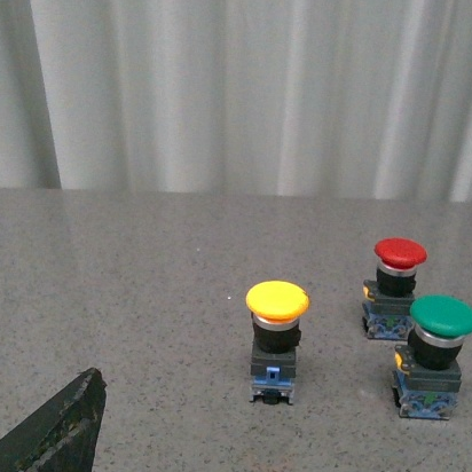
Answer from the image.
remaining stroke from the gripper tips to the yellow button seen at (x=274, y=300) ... 0.160 m.
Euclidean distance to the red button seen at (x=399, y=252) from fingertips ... 0.261 m.
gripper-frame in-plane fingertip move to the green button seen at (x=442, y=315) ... 0.105 m right, then 0.081 m down.
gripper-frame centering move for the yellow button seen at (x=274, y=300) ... 0.008 m right, then 0.082 m down.
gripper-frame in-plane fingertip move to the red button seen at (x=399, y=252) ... 0.104 m right, then 0.082 m down.
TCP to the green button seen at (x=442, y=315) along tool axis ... 0.142 m.
